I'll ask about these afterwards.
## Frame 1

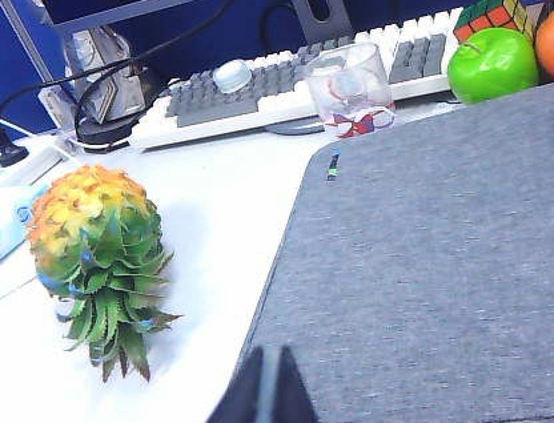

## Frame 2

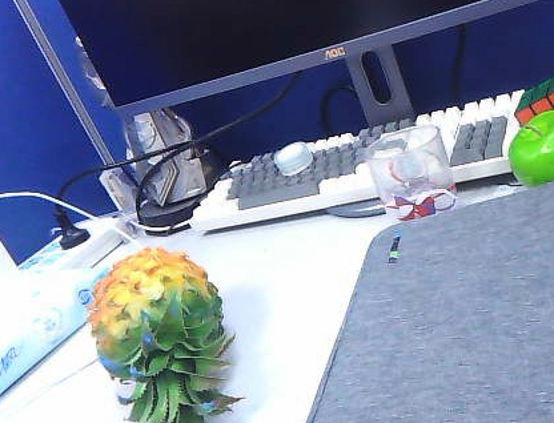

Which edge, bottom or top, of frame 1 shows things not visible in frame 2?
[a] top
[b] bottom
[b] bottom
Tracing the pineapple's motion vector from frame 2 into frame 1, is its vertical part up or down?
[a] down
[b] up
[b] up
